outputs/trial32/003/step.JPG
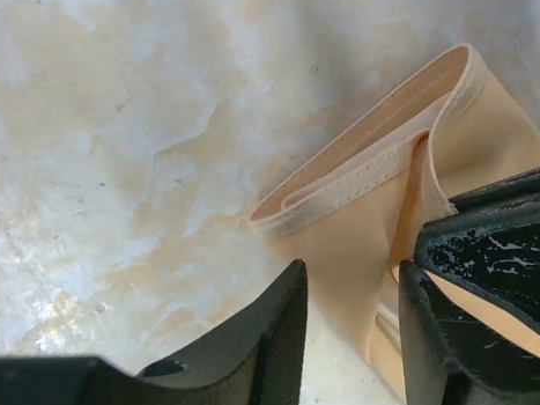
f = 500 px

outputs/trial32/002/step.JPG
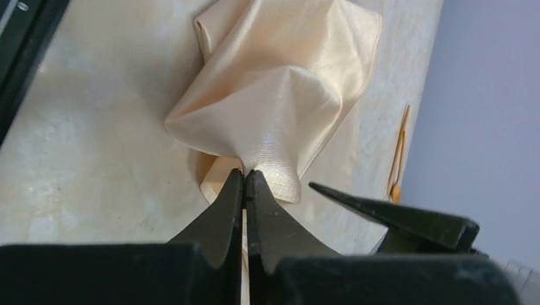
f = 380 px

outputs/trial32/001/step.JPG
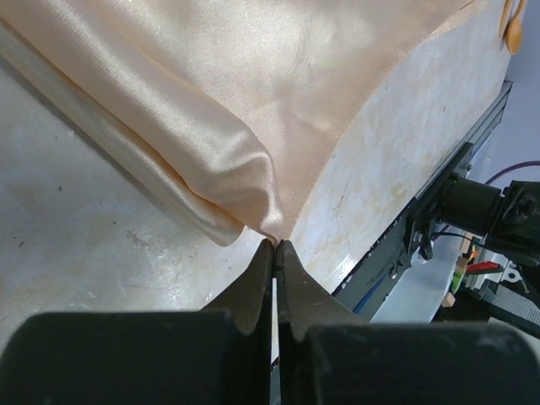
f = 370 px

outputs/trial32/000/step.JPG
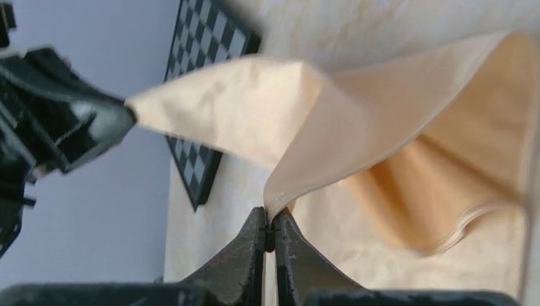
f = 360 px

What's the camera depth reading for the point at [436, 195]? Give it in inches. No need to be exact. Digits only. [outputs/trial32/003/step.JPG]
5
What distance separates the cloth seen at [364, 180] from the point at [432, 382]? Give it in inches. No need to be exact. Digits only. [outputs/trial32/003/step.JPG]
3
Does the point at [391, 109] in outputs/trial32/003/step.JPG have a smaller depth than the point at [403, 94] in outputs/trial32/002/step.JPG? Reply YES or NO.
YES
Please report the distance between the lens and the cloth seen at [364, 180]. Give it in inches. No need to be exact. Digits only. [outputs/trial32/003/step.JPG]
6
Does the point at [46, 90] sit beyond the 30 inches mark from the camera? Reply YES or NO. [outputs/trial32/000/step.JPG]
NO
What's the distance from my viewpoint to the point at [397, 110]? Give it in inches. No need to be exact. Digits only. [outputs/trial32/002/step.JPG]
26
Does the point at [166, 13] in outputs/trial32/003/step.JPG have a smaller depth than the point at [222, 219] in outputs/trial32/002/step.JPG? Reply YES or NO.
NO
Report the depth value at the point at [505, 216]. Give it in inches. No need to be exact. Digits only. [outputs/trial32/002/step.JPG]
33
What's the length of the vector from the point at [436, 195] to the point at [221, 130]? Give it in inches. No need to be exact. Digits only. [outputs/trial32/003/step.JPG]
3
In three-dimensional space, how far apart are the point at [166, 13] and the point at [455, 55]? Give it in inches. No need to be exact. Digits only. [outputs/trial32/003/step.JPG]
4
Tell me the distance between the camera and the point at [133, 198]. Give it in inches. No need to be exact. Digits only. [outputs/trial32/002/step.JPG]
8
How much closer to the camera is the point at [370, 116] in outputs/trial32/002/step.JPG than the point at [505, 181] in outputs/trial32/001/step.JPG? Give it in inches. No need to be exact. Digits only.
7
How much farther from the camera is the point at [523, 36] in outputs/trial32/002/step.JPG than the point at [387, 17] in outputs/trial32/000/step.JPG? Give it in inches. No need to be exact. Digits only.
18
